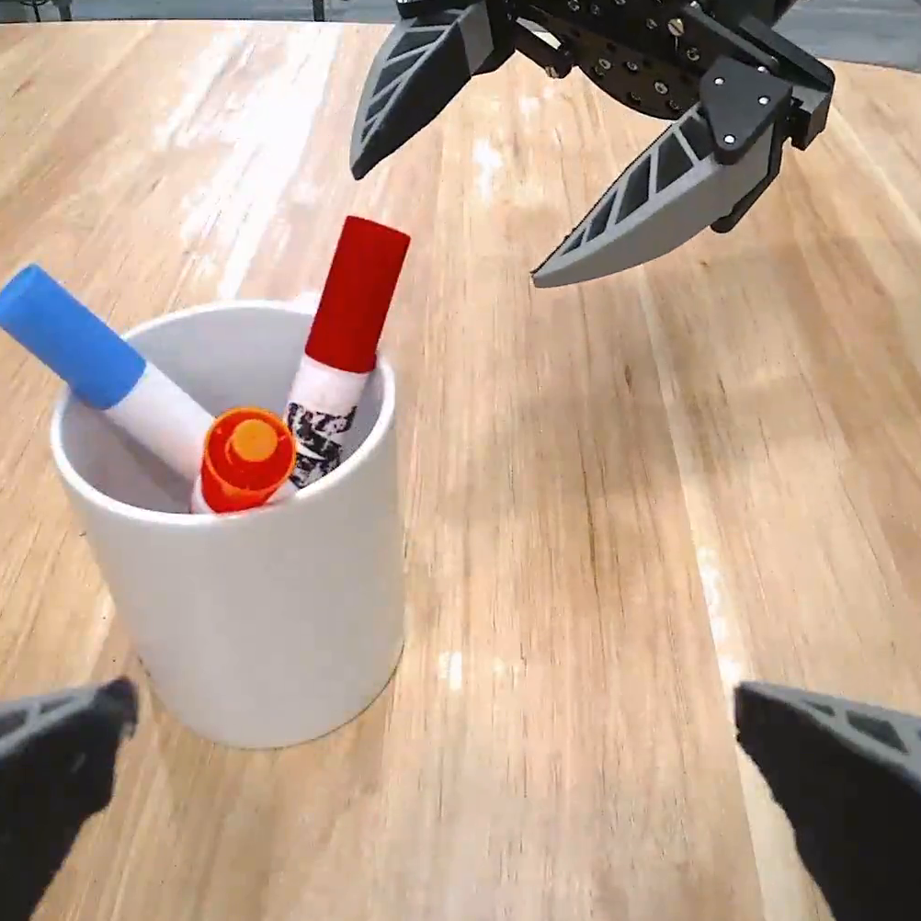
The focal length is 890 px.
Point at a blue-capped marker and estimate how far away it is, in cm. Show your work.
Location: (108, 374)
Opposite edges: (5, 284), (202, 457)
Apparent size = sqrt((202 - 5)**2 + (457 - 284)**2) = 262 px
Physical size ~ 5.7 cm
Distance from the camera = focal length * physical size / apparent size = 890 * 5.7 / 262 = 19.4 cm
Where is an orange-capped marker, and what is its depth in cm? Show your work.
Location: (246, 456)
Opposite edges: (240, 510), (257, 407)
Apparent size = sqrt((257 - 240)**2 + (510 - 407)**2) = 104 px
Physical size ~ 2.3 cm
Distance from the camera = focal length * physical size / apparent size = 890 * 2.3 / 104 = 19.7 cm
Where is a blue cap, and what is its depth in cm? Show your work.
Location: (34, 304)
Opposite edges: (7, 284), (128, 392)
Apparent size = sqrt((128 - 7)**2 + (392 - 284)**2) = 162 px
Physical size ~ 3.3 cm
Distance from the camera = focal length * physical size / apparent size = 890 * 3.3 / 162 = 18.1 cm
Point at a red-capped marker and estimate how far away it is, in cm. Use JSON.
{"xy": [344, 342], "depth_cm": 19.8}
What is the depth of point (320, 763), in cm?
24.7
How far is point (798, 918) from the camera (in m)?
0.214
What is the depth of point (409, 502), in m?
0.322
